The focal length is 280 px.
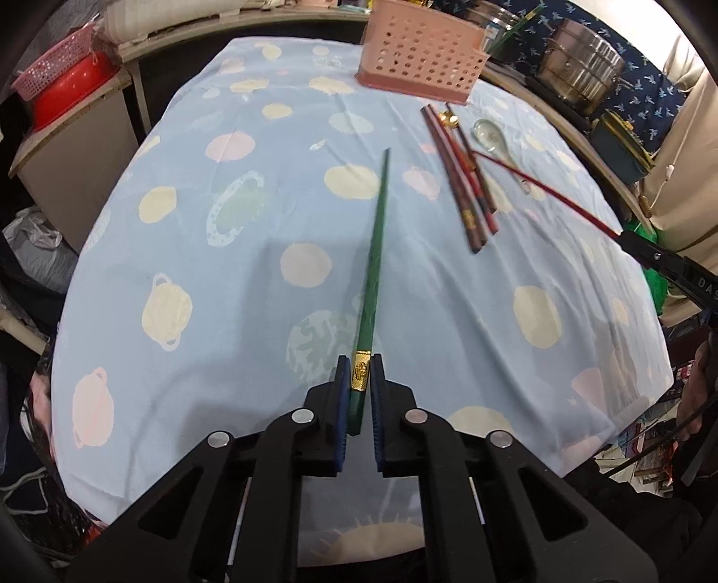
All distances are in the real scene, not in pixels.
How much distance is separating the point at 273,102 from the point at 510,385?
0.34 metres

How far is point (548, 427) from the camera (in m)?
0.14

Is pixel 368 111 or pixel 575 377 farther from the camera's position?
pixel 368 111

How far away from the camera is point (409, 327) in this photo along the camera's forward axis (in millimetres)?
156

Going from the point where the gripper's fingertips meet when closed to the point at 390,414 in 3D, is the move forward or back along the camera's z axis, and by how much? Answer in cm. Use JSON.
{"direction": "back", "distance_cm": 4.8}

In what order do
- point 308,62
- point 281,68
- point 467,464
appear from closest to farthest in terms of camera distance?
point 467,464 < point 281,68 < point 308,62

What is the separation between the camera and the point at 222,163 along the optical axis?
186 mm

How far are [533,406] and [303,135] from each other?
287 millimetres

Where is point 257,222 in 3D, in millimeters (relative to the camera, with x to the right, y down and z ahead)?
(-66, -45, 167)

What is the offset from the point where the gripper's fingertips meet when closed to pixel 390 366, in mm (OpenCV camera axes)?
(17, 5, 12)

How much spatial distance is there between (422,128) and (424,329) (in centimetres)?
24.9

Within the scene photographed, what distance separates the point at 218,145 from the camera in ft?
0.64

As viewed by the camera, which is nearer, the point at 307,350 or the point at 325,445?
the point at 325,445

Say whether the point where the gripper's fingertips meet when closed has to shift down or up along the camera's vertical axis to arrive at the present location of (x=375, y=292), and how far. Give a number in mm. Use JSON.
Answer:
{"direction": "up", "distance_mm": 34}

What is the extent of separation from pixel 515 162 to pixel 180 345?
404mm

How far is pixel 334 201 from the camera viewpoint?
0.19 m

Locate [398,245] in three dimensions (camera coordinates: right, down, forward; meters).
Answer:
(0.026, -0.030, 0.182)

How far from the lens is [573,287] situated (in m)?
0.21

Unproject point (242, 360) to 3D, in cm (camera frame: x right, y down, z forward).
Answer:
(-5.9, 3.5, 12.7)

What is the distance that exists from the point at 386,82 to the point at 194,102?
0.851 feet

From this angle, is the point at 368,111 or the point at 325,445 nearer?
the point at 325,445

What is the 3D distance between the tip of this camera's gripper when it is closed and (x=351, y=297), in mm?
41

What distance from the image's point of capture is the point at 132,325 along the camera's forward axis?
0.12 m

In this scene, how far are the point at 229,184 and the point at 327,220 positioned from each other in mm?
81

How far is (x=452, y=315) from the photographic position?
16.5 cm

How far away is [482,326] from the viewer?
16.5 cm

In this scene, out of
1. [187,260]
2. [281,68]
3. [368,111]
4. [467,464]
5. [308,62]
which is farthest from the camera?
[308,62]
